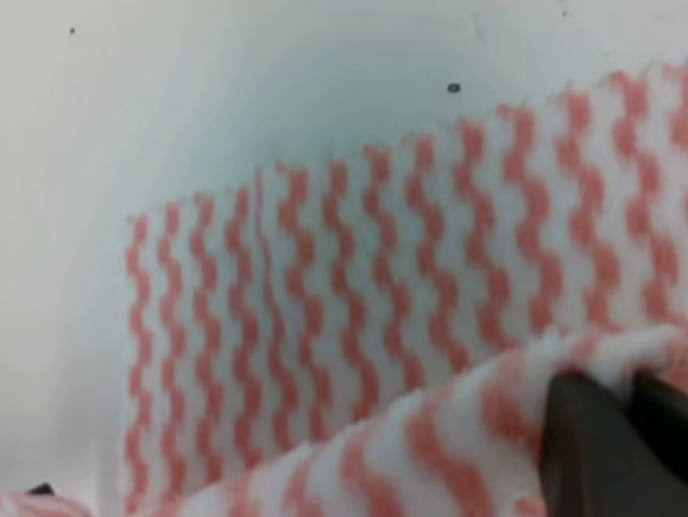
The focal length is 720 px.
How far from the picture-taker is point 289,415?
0.698 feet

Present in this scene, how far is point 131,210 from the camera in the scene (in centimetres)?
26.4

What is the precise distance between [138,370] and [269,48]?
0.121 meters

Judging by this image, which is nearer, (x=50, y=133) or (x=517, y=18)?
(x=517, y=18)

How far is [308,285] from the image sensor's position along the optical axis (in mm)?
222

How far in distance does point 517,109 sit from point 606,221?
4.3 centimetres

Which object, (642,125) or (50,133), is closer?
(642,125)

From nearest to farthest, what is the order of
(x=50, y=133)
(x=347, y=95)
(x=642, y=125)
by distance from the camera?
(x=642, y=125), (x=347, y=95), (x=50, y=133)

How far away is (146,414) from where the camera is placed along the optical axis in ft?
0.773

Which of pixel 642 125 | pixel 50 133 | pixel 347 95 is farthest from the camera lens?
pixel 50 133

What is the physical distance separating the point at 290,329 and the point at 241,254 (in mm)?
32

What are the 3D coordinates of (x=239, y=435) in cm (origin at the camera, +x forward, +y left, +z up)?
(21.8, 3.2, -5.4)

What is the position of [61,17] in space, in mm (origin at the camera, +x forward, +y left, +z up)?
(307, 119, 102)

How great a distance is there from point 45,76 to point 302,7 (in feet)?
0.393

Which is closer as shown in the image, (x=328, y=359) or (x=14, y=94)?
(x=328, y=359)

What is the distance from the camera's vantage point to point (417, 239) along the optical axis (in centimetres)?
21.3

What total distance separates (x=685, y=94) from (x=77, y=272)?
0.208 m

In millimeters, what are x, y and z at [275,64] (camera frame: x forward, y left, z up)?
(255, 24, 68)

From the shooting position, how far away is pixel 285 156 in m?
0.243

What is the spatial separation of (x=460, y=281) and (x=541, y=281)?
22 millimetres

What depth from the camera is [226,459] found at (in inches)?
8.57

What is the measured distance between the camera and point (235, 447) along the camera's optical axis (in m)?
0.217

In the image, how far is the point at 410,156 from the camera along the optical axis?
22.2 centimetres
